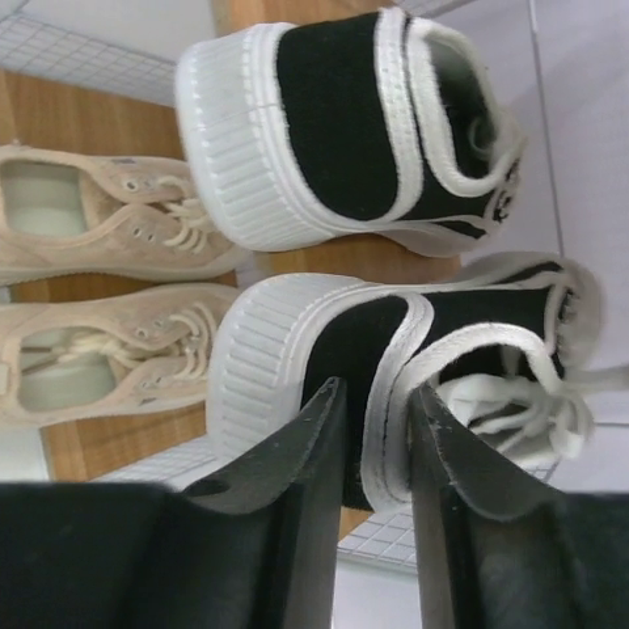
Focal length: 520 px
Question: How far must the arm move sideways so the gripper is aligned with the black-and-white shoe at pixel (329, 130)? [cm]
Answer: Best guess: 1.4cm left.

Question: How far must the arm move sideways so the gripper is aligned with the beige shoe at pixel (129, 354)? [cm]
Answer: Best guess: 16.3cm left.

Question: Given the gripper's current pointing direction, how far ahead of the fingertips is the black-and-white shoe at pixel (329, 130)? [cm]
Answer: 6.3cm in the pointing direction.

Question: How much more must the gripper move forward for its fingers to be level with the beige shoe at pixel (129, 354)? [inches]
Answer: 4.5in in the pointing direction.

